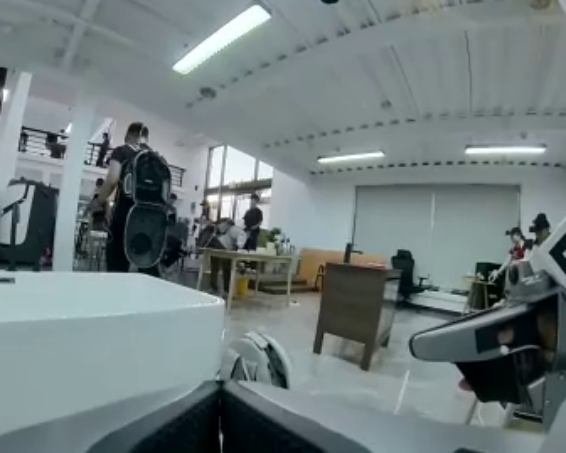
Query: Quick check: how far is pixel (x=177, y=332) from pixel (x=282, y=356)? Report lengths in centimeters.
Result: 44.7 centimeters
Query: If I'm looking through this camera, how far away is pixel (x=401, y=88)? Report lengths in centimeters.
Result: 296.4 centimeters
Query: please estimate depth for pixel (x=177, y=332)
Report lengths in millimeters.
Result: 680 millimeters
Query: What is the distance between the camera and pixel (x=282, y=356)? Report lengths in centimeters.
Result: 93.0 centimeters
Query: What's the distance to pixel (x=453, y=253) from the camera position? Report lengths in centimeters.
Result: 485.8 centimeters
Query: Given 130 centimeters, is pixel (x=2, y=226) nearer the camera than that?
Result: no
